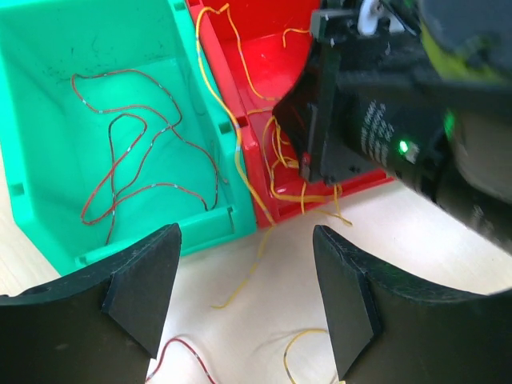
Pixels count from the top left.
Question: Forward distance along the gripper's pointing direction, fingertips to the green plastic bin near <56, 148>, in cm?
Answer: 7.9

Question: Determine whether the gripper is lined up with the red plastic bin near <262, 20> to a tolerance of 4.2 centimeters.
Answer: Yes

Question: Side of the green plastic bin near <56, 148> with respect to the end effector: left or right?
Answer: left

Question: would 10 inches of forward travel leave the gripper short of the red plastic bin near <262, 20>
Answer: No

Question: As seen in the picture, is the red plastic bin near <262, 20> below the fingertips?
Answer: No

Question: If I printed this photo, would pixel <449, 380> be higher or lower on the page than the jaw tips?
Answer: Lower

